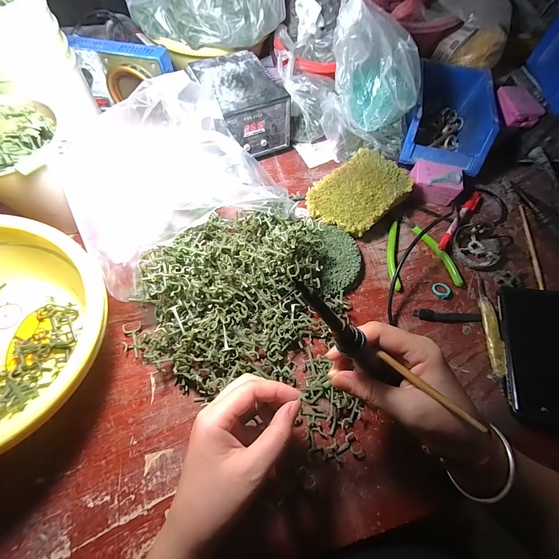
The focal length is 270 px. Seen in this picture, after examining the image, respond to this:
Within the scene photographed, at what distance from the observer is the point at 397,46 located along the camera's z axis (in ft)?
1.166

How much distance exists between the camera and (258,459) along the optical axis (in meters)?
0.197

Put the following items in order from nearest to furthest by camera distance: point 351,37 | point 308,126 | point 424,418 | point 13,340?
1. point 424,418
2. point 13,340
3. point 351,37
4. point 308,126

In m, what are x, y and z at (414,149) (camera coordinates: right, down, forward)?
(0.206, -0.198, 0.416)

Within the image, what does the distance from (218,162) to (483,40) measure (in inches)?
18.86

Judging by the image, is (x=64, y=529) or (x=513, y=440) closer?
(x=64, y=529)

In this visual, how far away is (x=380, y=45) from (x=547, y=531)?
528 mm

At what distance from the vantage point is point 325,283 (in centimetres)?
34.8

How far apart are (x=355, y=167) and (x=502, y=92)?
27.8 centimetres

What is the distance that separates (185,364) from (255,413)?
0.094m

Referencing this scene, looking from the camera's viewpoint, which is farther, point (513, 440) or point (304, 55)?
point (304, 55)

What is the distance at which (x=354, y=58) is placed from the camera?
35.3cm

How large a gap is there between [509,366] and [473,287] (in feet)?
0.353

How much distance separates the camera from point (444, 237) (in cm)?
39.3

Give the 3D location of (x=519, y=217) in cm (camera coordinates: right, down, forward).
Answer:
(38.0, -9.9, 43.1)

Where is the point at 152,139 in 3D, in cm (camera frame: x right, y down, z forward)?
(-16.0, -17.7, 34.3)

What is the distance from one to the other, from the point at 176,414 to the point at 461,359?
345 millimetres

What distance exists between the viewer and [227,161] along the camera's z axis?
15.05 inches

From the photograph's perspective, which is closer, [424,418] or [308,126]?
[424,418]

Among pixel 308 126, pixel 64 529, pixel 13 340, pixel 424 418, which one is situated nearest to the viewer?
pixel 424 418

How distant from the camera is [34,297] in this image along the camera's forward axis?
32.3 centimetres

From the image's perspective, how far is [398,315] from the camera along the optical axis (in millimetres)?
356

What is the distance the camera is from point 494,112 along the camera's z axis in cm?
40.3
